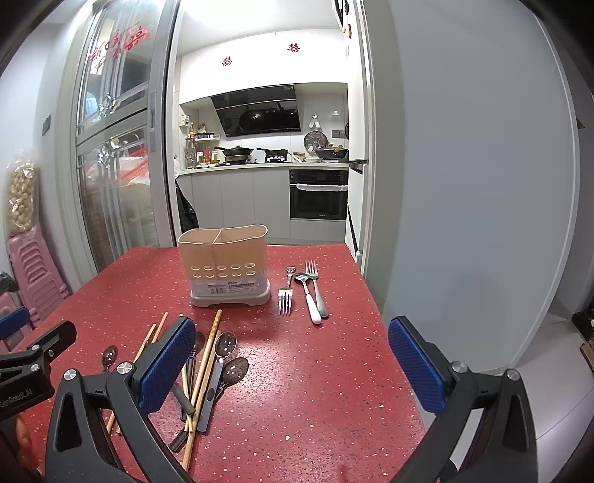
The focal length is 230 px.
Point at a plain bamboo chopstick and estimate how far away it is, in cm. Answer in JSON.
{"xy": [147, 337], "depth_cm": 30.4}
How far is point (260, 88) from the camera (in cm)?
175.2
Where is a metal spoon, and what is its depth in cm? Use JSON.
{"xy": [236, 369], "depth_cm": 27.0}
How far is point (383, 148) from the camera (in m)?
0.43
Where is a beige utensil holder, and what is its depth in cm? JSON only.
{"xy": [225, 260], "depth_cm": 36.7}
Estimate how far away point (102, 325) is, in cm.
31.7
